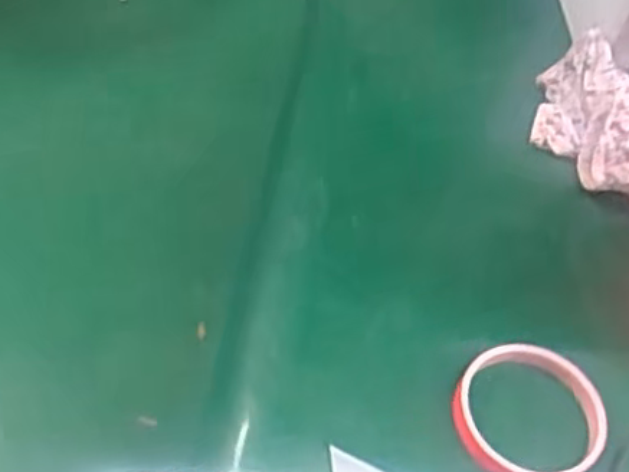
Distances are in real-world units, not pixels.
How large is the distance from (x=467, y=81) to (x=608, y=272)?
0.201m

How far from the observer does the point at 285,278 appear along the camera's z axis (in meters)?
0.558

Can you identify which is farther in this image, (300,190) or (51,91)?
(51,91)

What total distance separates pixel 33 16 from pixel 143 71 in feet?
0.810

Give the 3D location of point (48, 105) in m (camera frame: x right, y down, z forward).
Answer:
(-0.489, -0.239, 1.586)

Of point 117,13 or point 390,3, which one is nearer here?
point 390,3

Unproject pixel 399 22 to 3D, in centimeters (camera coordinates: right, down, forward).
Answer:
(6.8, -17.3, 72.3)

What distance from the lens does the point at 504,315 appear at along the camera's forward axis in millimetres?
551

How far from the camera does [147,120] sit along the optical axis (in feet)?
5.289

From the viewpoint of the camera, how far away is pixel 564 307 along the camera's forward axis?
1.842 feet

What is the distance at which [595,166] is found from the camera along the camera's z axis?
0.633 metres

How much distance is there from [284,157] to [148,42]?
1.181 meters

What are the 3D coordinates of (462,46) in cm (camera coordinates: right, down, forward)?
(11.9, -15.3, 72.7)

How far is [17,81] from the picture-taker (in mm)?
1596

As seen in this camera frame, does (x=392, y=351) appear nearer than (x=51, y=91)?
Yes

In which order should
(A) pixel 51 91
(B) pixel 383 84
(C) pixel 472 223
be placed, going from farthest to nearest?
(A) pixel 51 91 > (B) pixel 383 84 > (C) pixel 472 223

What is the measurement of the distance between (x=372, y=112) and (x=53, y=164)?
40.75 inches

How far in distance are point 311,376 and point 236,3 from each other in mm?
1345

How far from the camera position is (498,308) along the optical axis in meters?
0.552

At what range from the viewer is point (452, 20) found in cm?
74.1

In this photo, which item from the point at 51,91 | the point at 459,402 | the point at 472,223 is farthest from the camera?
the point at 51,91

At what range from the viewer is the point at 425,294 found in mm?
552

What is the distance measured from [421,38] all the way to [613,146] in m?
0.179
